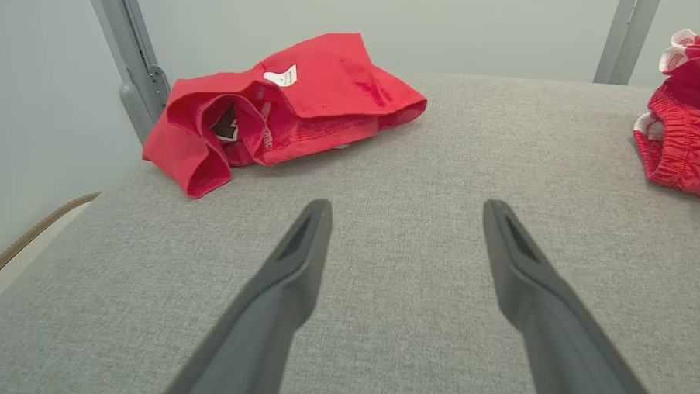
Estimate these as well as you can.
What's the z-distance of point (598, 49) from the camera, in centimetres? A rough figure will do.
It's 69 centimetres away.
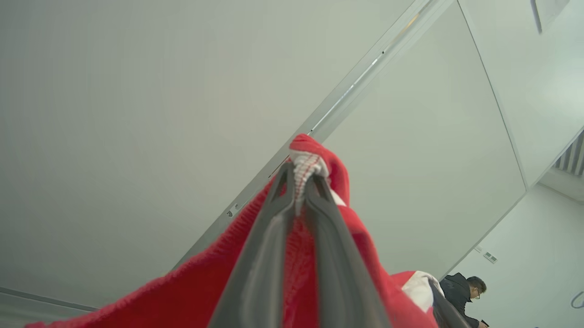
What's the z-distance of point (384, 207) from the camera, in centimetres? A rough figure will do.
It's 70 centimetres away.
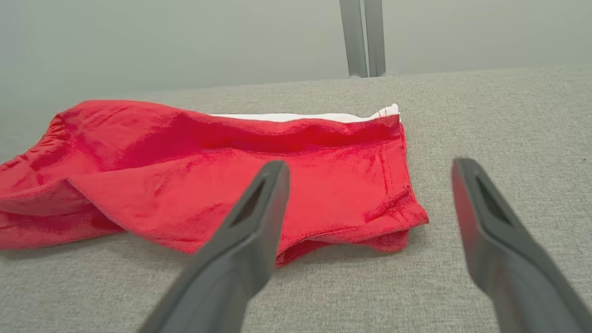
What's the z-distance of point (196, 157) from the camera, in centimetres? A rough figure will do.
It's 33 centimetres away.
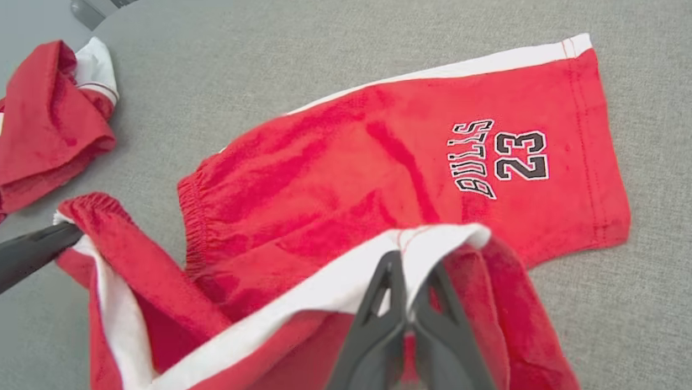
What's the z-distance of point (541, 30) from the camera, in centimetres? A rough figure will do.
It's 31 centimetres away.
